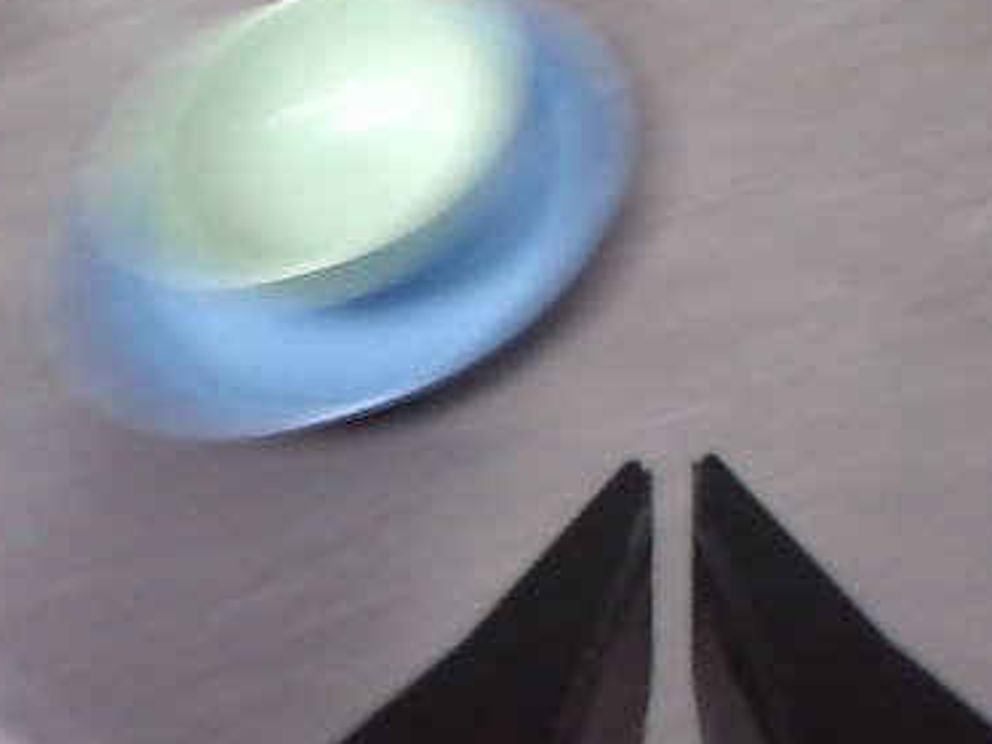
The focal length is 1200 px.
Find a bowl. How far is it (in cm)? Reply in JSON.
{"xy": [324, 124], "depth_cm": 48.5}
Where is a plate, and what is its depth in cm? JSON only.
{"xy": [473, 297], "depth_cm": 44.1}
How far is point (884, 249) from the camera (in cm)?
43.5
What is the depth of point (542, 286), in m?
0.436
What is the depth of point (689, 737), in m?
0.347
